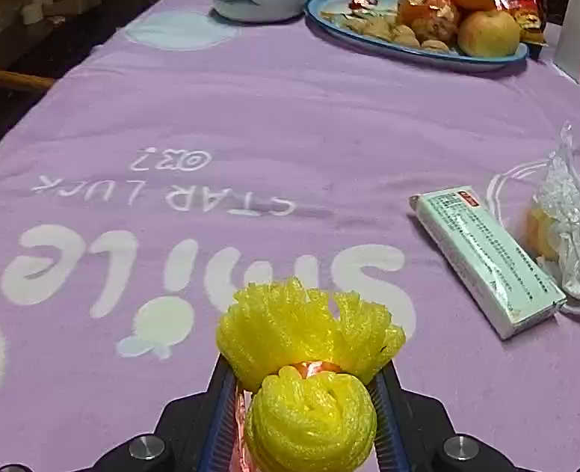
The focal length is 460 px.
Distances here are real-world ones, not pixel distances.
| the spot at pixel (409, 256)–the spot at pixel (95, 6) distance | 2264 mm |
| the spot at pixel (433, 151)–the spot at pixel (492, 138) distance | 75 mm |
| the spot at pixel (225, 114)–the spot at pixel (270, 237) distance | 156 mm |
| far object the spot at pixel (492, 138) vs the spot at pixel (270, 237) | The spot at pixel (492, 138) |
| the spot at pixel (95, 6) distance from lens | 1924 mm |
